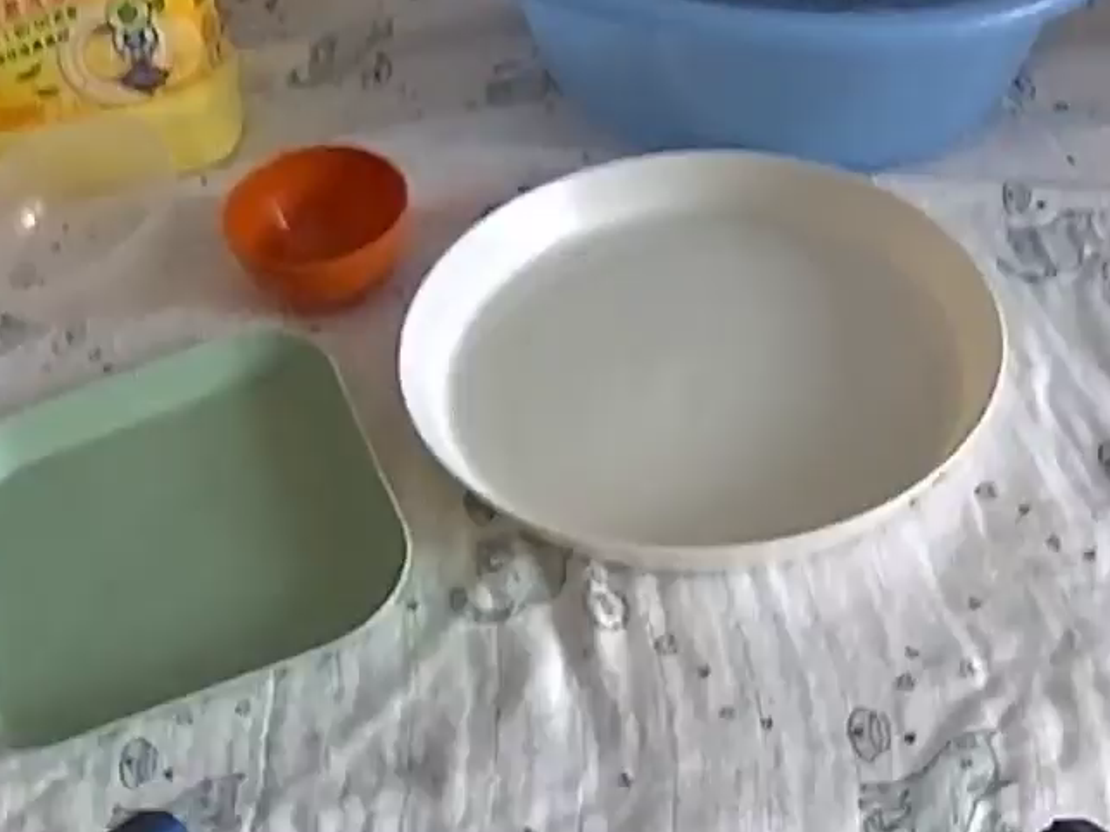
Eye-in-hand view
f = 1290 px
1. Would the orange bowl at (315, 223) be narrow enough to fit between fingers spread 2.6 cm apart? (Y/N)
N
2. Which direction must the orange bowl at (315, 223) be moved, horizontally, to be centred in the photograph?
right
